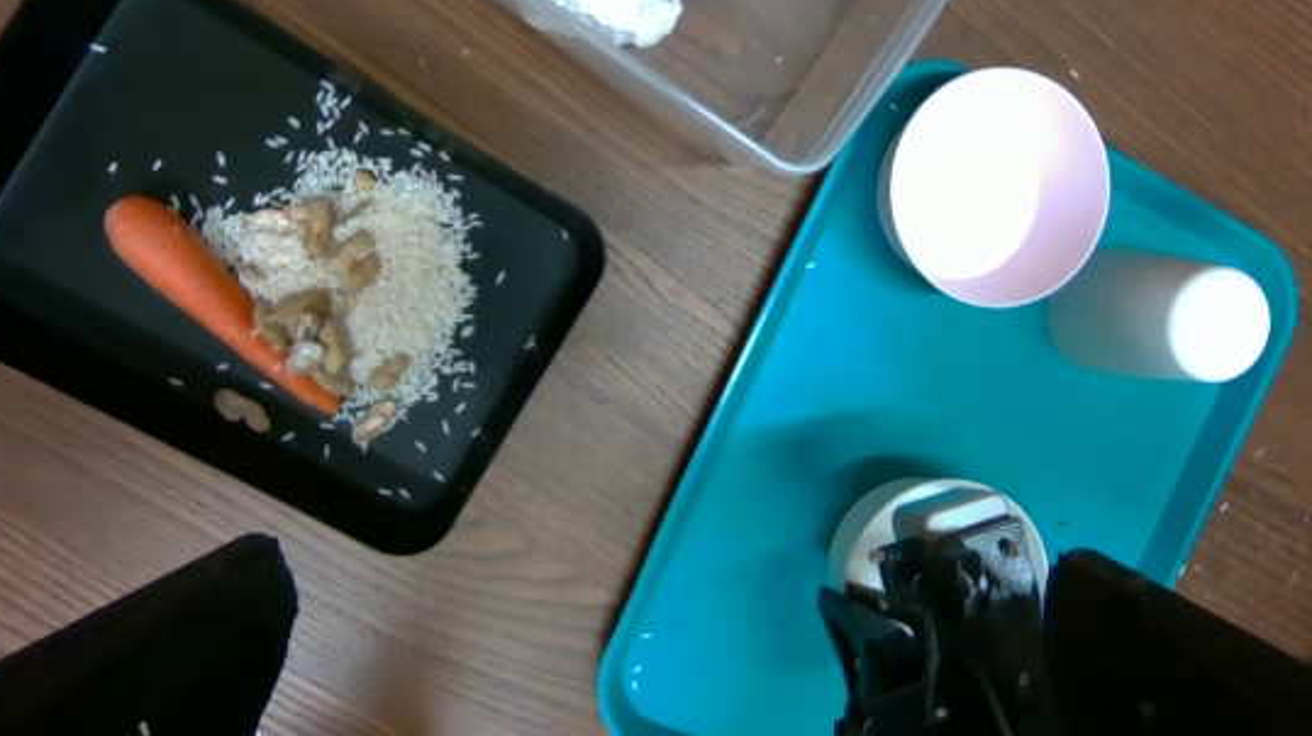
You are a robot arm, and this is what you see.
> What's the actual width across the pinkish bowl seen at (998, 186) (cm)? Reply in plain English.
About 11.6 centimeters.
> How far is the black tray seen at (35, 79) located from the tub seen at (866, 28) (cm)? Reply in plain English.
Close to 38.6 centimeters.
